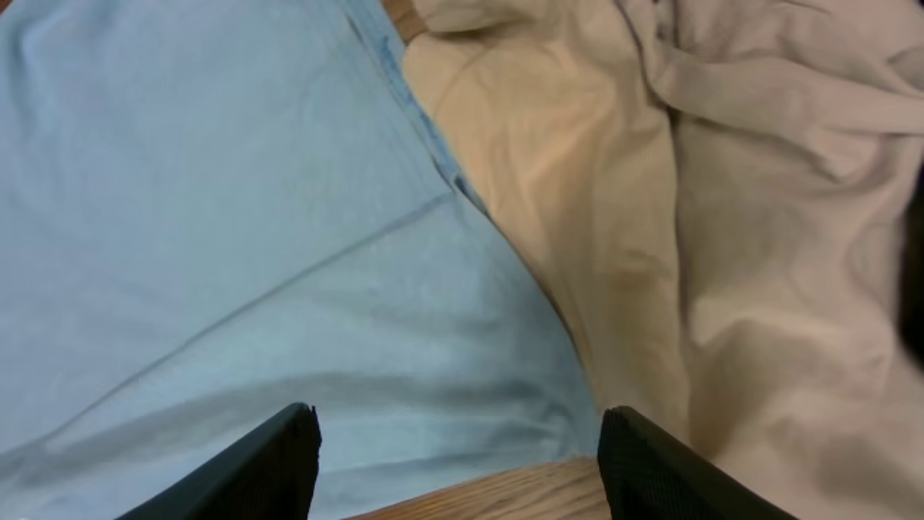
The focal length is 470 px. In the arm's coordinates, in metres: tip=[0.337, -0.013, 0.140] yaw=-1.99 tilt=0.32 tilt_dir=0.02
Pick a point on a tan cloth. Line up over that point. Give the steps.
Tan cloth: pixel (787, 77)
Spot straight below the gripper: (499, 287)
Offset right in the picture ≈ 0.091 m
Offset up in the picture ≈ 0.084 m
Picture right, in the arm's axes = (cos(yaw), sin(yaw)) = (cos(-1.99), sin(-1.99)) = (-0.407, -0.913)
Picture up, in the arm's axes = (-sin(yaw), cos(yaw)) = (0.913, -0.407)
Move = offset right × picture right + offset up × picture up = 0.091 × (-0.407, -0.913) + 0.084 × (0.913, -0.407) = (0.040, -0.117) m
Goal = tip + move = (0.337, -0.013) + (0.040, -0.117) = (0.377, -0.130) m
Distance to move = √(0.040² + (-0.117)²) = 0.124 m
Already lined up (within 0.02 m)? 0.124 ≥ 0.02, so no
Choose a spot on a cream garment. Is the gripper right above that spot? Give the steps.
Cream garment: pixel (527, 85)
Spot straight below the gripper: (499, 287)
Offset right in the picture ≈ 0.011 m
Offset up in the picture ≈ 0.095 m
Picture right, in the arm's axes = (cos(yaw), sin(yaw)) = (cos(-1.99), sin(-1.99)) = (-0.407, -0.913)
Picture up, in the arm's axes = (-sin(yaw), cos(yaw)) = (0.913, -0.407)
Move = offset right × picture right + offset up × picture up = 0.011 × (-0.407, -0.913) + 0.095 × (0.913, -0.407) = (0.082, -0.049) m
Goal = tip + move = (0.337, -0.013) + (0.082, -0.049) = (0.419, -0.062) m
Distance to move = √(0.082² + (-0.049)²) = 0.096 m
Lined up (within 0.02 m)? 0.096 ≥ 0.02, so no
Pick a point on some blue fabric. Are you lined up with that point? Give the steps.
Blue fabric: pixel (254, 266)
Spot straight below the gripper: (499, 287)
Offset right in the picture ≈ -0.136 m
Offset up in the picture ≈ 0.006 m
Picture right, in the arm's axes = (cos(yaw), sin(yaw)) = (cos(-1.99), sin(-1.99)) = (-0.407, -0.913)
Picture up, in the arm's axes = (-sin(yaw), cos(yaw)) = (0.913, -0.407)
Move = offset right × picture right + offset up × picture up = -0.136 × (-0.407, -0.913) + 0.006 × (0.913, -0.407) = (0.061, 0.122) m
Goal = tip + move = (0.337, -0.013) + (0.061, 0.122) = (0.398, 0.109) m
Distance to move = √(0.061² + 0.122²) = 0.136 m
Lined up (within 0.02 m)? 0.136 ≥ 0.02, so no
